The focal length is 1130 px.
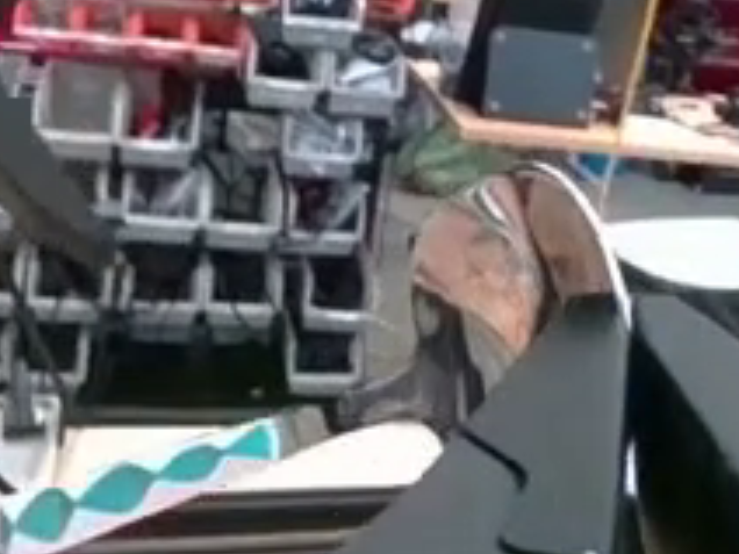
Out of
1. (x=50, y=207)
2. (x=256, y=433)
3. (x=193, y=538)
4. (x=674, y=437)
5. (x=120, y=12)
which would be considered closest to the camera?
(x=674, y=437)

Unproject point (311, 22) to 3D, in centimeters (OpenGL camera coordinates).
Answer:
(-10.6, 48.1, -211.9)

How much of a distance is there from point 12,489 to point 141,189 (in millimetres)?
1603

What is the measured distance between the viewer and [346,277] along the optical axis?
2429 millimetres

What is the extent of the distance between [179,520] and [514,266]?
609 mm

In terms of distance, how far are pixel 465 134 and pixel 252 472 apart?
150.2cm

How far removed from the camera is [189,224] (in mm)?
2232

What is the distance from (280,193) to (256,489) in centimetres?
158.8

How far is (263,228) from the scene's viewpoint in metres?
2.27

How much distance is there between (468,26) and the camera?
238.9cm

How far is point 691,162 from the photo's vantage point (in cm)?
224.0

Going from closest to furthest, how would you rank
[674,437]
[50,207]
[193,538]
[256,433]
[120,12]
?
[674,437]
[50,207]
[193,538]
[256,433]
[120,12]

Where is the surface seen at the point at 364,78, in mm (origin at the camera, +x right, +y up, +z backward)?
(-7, 392, -2207)

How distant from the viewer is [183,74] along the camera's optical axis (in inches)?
86.40

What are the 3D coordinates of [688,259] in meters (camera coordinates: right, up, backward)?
(0.615, 0.033, -2.127)

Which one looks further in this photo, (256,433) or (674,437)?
(256,433)

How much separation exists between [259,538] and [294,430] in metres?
0.15

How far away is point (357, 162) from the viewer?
2.26 m

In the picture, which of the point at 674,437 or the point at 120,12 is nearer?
the point at 674,437

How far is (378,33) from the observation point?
221.2 centimetres

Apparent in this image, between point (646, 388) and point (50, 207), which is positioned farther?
point (50, 207)

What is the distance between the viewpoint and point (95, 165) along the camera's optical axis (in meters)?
2.18

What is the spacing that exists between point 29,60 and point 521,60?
3.066 ft
